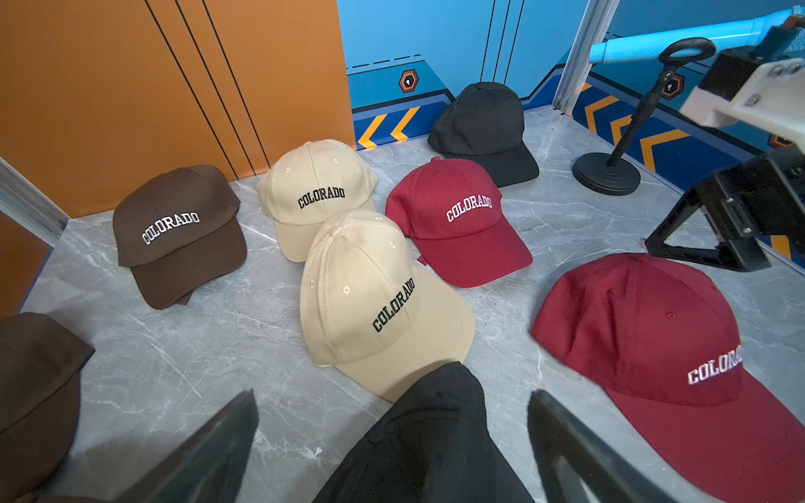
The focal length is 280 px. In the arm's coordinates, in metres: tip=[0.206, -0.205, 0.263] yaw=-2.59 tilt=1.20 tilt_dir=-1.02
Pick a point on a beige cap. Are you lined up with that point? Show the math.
Beige cap: at (320, 180)
Where the gripper would land if lowered straight down: (392, 471)
Gap right in the image ~ -0.120 m
Gap up in the image ~ 0.356 m
Image right, in the arm's axes = (cos(yaw), sin(yaw)) = (cos(-2.59), sin(-2.59)) = (-0.852, -0.524)
Image up, in the arm's axes = (-sin(yaw), cos(yaw)) = (0.524, -0.852)
Move = gap right * image right + gap up * image up = -0.120 * (-0.852, -0.524) + 0.356 * (0.524, -0.852) = (0.289, -0.240) m
New position = tip + move = (0.206, -0.205) + (0.289, -0.240) = (0.495, -0.445) m
Length of the move = sqrt(0.289**2 + (-0.240)**2) = 0.376 m
Lined up (within 0.02 m)? 0.376 >= 0.02, so no
